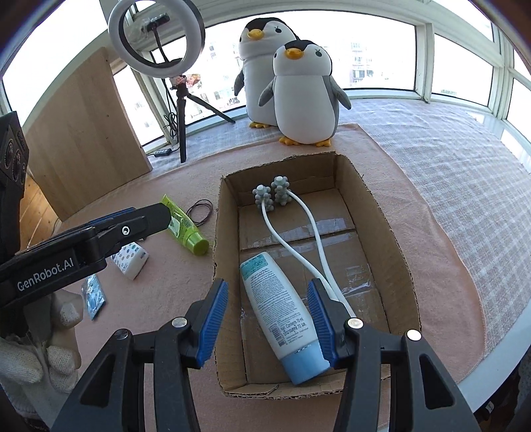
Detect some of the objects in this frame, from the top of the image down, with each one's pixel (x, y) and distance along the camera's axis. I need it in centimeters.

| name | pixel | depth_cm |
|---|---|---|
| black tripod | [182, 92] | 37.9 |
| penguin plush toy | [307, 97] | 29.1 |
| green squeeze tube | [185, 231] | 28.1 |
| cardboard box | [365, 258] | 22.3 |
| white patterned box | [131, 258] | 27.2 |
| white blue lotion bottle | [286, 324] | 16.9 |

